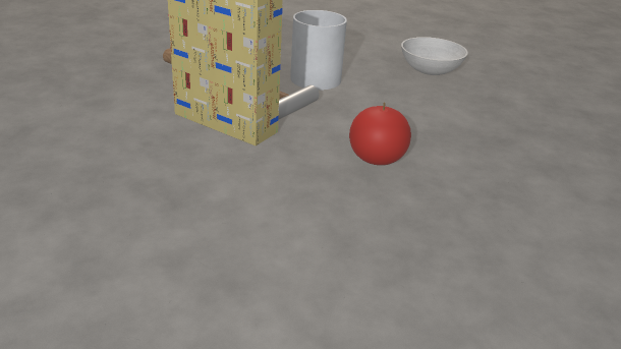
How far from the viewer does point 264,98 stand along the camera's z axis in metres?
0.791

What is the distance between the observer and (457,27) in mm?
1314

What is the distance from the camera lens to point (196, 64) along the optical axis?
2.658 feet

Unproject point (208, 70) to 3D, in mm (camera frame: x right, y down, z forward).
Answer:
(-139, -141, 803)

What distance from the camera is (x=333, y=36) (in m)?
0.942

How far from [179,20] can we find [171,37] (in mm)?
32

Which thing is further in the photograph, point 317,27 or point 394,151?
point 317,27

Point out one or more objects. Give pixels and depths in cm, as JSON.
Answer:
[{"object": "box", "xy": [225, 52], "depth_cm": 77.1}, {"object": "mug", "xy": [318, 49], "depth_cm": 94.8}, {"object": "bowl", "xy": [433, 51], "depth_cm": 112.1}]

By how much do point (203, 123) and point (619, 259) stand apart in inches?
21.99

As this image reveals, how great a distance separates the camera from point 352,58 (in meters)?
1.117

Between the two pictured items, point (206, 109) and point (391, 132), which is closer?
point (391, 132)

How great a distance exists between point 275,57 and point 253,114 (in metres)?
0.080

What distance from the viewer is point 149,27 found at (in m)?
1.193

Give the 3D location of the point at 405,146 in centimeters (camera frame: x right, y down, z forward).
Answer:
(12.2, -3.7, 76.1)

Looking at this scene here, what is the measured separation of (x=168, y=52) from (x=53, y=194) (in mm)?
411

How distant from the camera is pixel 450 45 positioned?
1.108 meters

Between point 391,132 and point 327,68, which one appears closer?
point 391,132

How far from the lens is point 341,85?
100.5 centimetres
